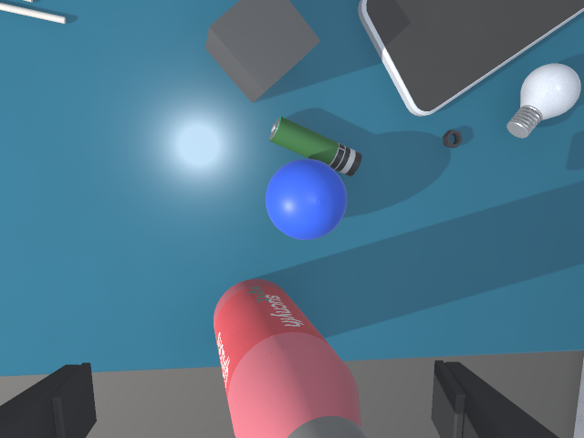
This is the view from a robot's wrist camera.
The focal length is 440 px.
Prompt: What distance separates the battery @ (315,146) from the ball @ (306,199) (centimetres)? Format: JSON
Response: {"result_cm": 4.0}

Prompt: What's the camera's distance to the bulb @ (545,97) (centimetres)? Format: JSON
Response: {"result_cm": 25.2}

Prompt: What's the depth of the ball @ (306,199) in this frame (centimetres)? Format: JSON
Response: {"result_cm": 20.8}

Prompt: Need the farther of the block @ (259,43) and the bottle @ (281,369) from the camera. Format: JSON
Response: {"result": "block"}

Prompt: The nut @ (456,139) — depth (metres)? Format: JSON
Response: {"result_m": 0.267}

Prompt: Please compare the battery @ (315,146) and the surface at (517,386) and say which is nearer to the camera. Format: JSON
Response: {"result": "battery @ (315,146)"}

